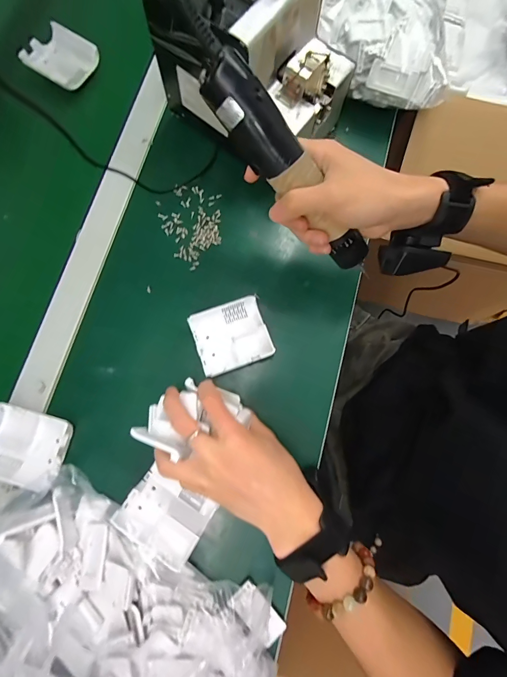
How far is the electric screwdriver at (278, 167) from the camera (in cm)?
28.8
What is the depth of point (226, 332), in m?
0.36
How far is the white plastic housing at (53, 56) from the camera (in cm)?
44.6
